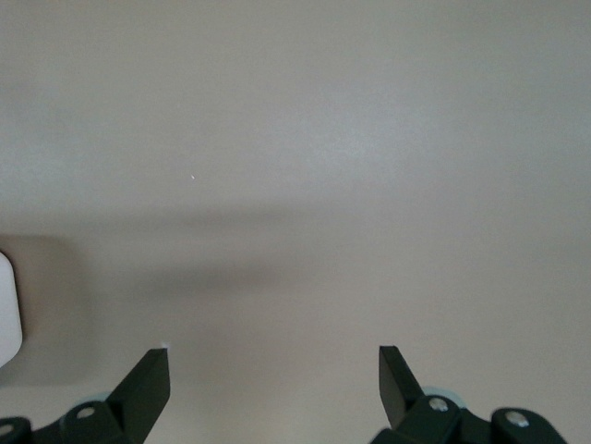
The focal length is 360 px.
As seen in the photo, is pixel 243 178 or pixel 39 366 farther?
pixel 39 366

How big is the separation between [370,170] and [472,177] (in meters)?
0.160

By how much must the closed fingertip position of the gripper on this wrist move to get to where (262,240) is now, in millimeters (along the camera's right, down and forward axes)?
(-45, -32, 406)

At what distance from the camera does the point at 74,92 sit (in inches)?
21.16

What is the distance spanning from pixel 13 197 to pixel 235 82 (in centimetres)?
39.6

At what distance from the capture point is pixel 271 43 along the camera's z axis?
1.735 ft

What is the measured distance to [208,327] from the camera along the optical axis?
1.937 ft

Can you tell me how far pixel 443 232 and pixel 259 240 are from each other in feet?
0.967

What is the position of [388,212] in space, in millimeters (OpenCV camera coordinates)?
(143, -18, 564)

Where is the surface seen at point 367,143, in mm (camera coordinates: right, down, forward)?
(107, -122, 549)

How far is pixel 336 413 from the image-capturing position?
61.3 centimetres

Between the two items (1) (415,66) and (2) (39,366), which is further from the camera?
(2) (39,366)

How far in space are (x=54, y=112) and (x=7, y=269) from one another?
0.256 metres

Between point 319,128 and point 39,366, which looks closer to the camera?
point 319,128

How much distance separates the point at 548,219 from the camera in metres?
0.565

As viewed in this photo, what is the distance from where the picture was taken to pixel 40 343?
1.945 ft

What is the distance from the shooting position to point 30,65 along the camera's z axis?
53.2 centimetres

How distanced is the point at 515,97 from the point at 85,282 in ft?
2.423

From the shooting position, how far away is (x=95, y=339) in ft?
1.943

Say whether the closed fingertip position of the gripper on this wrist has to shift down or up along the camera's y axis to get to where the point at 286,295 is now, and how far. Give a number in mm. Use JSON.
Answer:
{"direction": "down", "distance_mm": 57}

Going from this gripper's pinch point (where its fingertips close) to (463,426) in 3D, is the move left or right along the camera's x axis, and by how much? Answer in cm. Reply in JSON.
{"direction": "right", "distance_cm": 5.7}

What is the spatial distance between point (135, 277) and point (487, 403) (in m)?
0.632

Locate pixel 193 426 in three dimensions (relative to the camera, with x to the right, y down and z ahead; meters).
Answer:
(-0.181, 0.353, 0.616)

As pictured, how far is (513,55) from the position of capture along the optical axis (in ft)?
1.742

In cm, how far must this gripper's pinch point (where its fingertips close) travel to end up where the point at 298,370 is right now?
47.6
